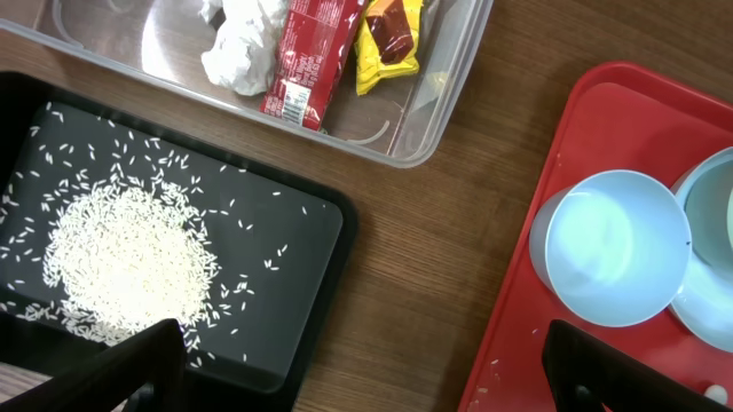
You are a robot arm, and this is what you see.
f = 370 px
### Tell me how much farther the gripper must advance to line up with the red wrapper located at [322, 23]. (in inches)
8.2 inches

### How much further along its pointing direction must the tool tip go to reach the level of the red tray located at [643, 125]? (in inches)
10.1 inches

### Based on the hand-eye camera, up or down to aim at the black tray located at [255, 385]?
down

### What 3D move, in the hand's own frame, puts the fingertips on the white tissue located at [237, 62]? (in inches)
left 3.2 inches / up 2.0 inches / forward 7.2 inches

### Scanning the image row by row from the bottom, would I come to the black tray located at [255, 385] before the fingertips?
yes

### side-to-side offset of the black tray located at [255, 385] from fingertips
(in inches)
left 3.5 inches

